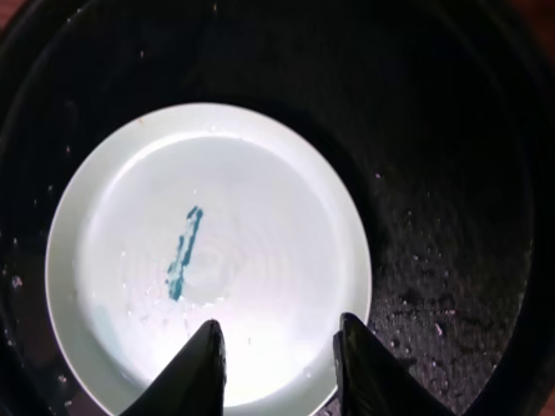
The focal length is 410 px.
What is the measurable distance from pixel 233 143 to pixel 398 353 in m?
0.14

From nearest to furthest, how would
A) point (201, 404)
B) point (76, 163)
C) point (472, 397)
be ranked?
point (201, 404), point (472, 397), point (76, 163)

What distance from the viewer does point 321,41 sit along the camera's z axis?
220 millimetres

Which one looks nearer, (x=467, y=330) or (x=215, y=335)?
(x=215, y=335)

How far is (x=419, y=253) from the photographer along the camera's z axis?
0.21 meters

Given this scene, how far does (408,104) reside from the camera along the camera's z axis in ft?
0.69

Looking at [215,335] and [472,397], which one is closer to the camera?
[215,335]

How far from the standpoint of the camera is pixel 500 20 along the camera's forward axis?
0.648ft

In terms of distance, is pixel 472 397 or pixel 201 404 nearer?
pixel 201 404

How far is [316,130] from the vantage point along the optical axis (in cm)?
21.9

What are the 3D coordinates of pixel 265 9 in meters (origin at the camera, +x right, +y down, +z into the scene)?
(-0.007, -0.113, 0.226)

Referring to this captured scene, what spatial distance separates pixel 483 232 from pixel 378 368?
0.521 ft

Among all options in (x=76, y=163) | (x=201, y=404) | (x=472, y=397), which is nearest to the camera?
(x=201, y=404)

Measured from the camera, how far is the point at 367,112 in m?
0.21

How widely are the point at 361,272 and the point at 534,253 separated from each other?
0.270 feet

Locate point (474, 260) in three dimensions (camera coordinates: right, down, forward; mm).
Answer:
(98, 26, 202)

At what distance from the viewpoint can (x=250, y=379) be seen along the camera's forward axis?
22.2cm

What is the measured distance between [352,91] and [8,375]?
27.2 cm

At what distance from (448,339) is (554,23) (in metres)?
0.17

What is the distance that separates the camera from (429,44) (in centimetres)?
20.9

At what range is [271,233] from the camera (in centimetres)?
22.1

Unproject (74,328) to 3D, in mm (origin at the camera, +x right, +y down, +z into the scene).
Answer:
(-122, 72, 241)

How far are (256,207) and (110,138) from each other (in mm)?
94
